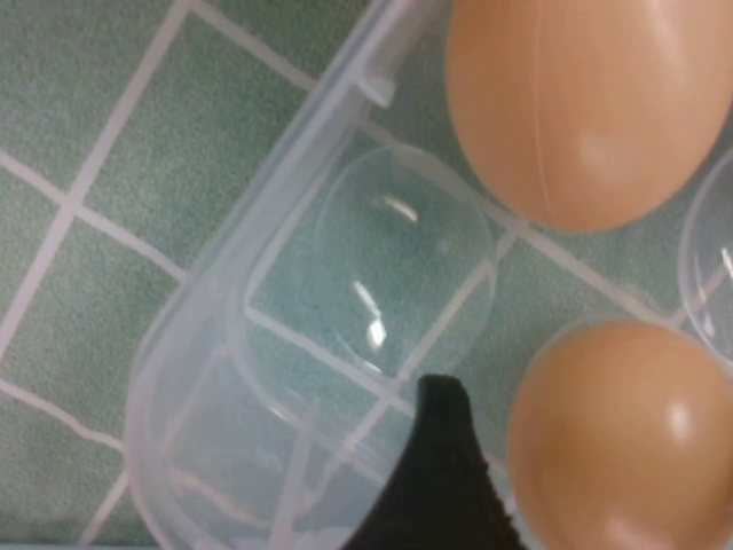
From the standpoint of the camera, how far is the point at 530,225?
15.1 cm

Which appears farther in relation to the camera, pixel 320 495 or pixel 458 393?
pixel 320 495

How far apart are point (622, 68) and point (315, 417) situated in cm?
11.1

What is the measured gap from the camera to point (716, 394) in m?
0.13

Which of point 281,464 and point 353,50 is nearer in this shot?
point 353,50

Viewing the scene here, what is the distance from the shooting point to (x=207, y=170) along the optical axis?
0.515 feet

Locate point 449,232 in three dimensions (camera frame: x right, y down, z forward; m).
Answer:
(0.018, -0.011, 0.153)

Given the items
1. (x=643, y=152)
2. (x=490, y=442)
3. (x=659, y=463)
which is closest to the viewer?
(x=643, y=152)

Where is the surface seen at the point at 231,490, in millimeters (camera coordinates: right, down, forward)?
(-36, 55, 184)

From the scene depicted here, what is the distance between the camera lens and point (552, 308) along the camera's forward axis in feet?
0.51

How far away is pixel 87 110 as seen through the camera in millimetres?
153

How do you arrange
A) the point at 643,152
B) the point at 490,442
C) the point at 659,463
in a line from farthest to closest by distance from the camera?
the point at 490,442 → the point at 659,463 → the point at 643,152

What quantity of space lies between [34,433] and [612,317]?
0.15 meters

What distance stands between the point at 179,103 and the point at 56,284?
55mm

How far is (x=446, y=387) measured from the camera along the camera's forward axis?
113 millimetres

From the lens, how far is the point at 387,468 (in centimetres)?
17.5

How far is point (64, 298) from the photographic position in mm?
170

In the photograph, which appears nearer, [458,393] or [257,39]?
[458,393]

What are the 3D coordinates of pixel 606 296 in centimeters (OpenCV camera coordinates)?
(5.2, 0.3, 15.5)

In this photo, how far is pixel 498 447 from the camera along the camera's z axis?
6.63 inches

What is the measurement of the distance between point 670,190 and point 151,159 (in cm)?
10.8

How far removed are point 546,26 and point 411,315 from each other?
0.08 meters

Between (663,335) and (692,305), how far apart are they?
0.03 meters
